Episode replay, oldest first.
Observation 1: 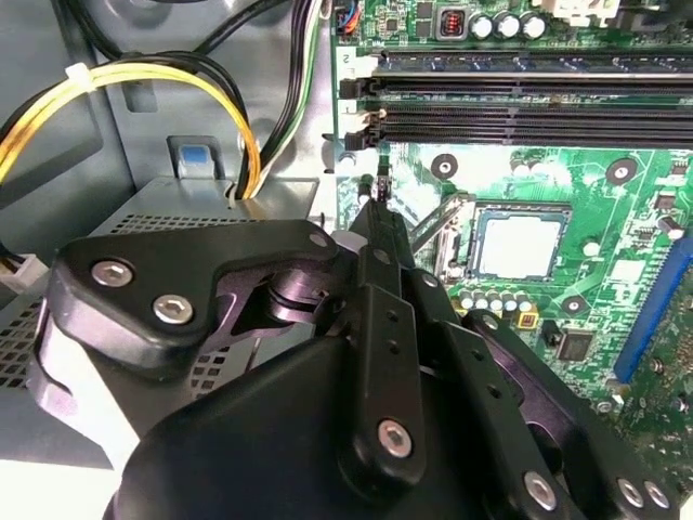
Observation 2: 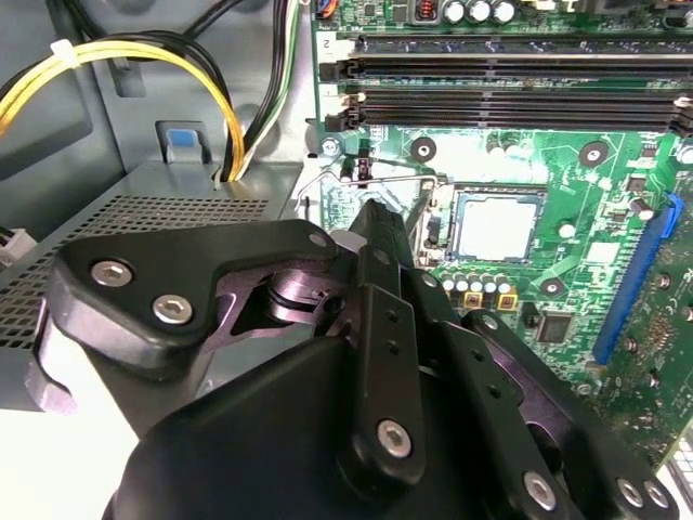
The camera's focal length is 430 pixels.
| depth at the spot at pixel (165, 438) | 5.5 centimetres. |
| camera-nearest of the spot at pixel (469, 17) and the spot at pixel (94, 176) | The spot at pixel (469, 17). |
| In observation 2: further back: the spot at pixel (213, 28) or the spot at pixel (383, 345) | The spot at pixel (213, 28). |
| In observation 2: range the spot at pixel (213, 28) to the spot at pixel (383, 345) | 17.0 centimetres. |
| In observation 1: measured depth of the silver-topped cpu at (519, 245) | 20.2 centimetres. |
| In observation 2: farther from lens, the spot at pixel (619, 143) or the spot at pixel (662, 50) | The spot at pixel (619, 143). |
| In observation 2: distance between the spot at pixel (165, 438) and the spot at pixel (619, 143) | 20.8 centimetres. |
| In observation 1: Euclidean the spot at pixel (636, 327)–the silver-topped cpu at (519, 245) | 8.7 centimetres. |
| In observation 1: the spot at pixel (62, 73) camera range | 17.1 centimetres. |
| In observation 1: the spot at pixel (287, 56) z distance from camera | 18.2 centimetres. |
